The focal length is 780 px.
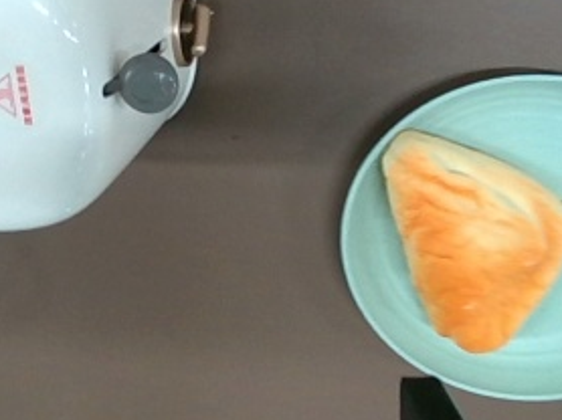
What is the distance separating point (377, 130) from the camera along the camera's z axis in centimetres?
44.8

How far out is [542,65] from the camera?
419 millimetres

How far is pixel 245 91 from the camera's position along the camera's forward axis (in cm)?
44.9

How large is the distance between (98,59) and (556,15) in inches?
9.68

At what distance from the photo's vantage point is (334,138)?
454 mm

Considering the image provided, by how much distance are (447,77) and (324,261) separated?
138mm

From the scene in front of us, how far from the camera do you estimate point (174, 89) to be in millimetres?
303

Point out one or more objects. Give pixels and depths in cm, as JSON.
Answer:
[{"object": "toaster button", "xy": [152, 81], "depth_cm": 29.8}, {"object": "copper-coloured knob", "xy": [193, 25], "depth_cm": 39.2}]

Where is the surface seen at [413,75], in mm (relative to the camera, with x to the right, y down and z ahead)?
(73, -75, 431)

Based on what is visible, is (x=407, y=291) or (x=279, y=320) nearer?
(x=407, y=291)

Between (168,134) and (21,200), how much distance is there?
0.17 metres

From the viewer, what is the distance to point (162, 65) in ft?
0.98

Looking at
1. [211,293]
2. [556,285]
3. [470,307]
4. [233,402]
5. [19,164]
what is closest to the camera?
[19,164]

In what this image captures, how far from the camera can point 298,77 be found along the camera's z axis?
1.446 feet

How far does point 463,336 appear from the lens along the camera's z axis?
1.503 feet

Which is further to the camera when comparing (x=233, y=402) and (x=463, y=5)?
(x=233, y=402)

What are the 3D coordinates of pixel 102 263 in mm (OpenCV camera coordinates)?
(-118, 35, 517)

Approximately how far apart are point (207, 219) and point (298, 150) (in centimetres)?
7.5
